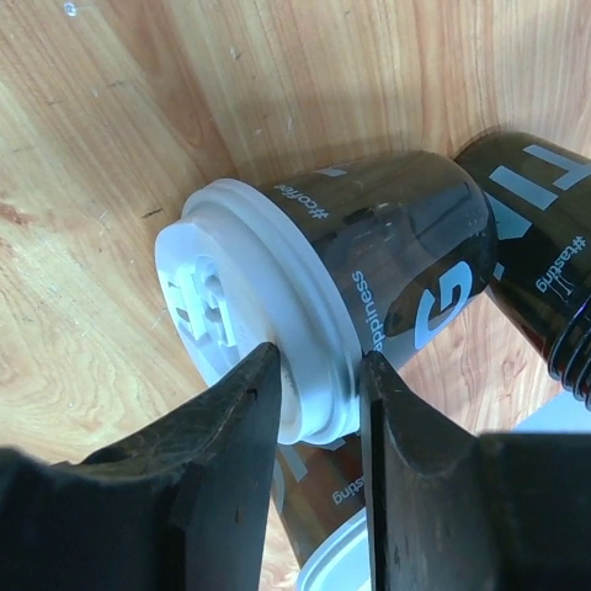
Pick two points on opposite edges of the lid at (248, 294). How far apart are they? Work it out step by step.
Real size ≈ 8.1 cm
Edge pixels: (195, 193), (326, 442)
Size in pixels = sqrt((326 - 195)^2 + (442 - 193)^2) = 281 px
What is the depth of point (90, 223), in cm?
16.7
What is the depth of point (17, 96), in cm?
13.4
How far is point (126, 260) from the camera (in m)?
0.183
